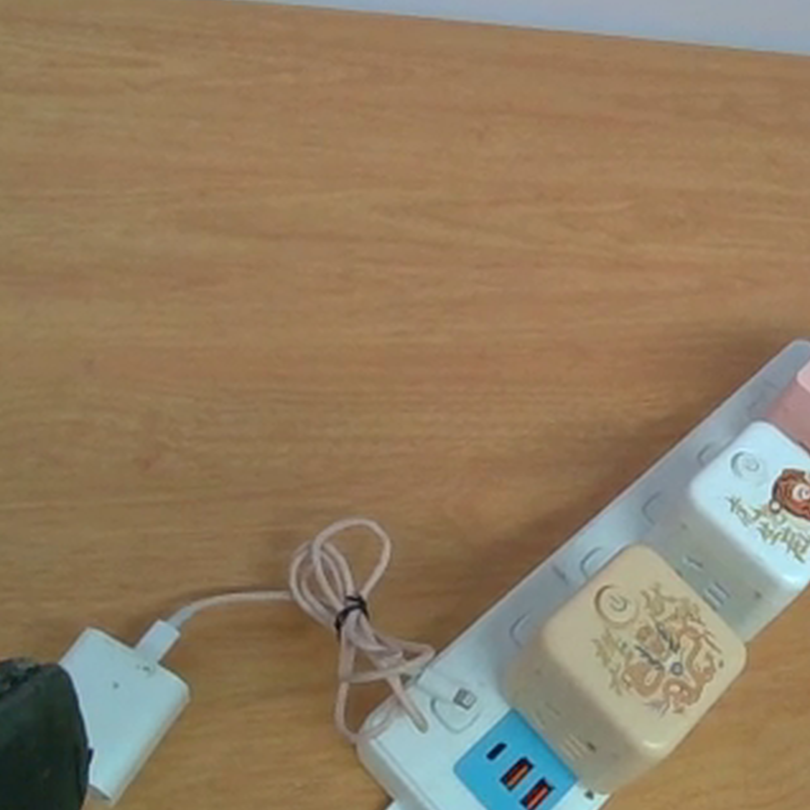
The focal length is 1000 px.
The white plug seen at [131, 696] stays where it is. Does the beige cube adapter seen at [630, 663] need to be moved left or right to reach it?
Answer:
Left.
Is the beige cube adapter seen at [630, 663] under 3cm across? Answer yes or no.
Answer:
No.
